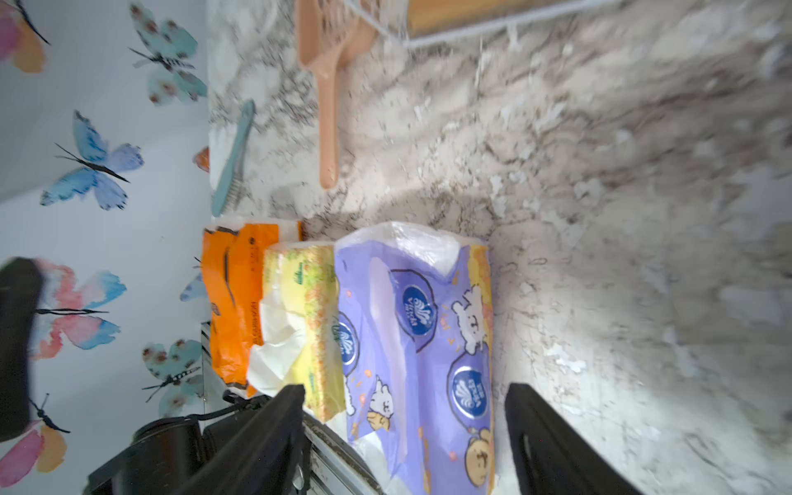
Out of the light orange pack at (237, 241) and the purple pack at (411, 272), the one positioned closer to the gripper's fingertips is the purple pack.
Pushing the purple pack at (411, 272) to the mid-tier yellow pack at (298, 356) moves it, in depth from the camera, farther
Horizontal direction the mid-tier yellow pack at (298, 356) must be moved in the image to align with the gripper: right.
In image terms, the vertical direction the mid-tier yellow pack at (298, 356) must move to reach the light orange pack at (237, 241) is up.
